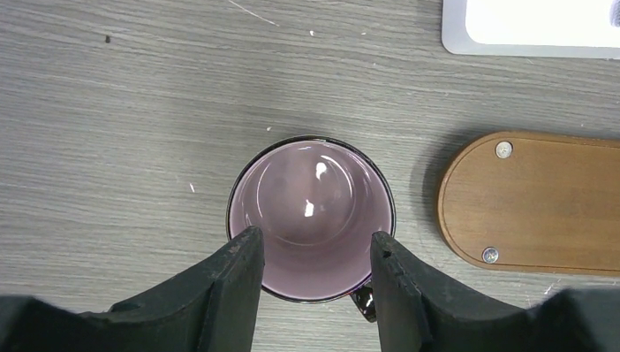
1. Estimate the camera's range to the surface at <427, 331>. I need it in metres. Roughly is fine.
0.07 m
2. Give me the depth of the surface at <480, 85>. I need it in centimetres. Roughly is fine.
28 cm
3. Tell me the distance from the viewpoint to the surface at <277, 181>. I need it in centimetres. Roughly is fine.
24 cm
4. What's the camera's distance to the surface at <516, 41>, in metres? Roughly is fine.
0.24 m
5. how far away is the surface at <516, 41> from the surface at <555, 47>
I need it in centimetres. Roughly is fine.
3 cm
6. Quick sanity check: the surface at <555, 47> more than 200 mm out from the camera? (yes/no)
yes
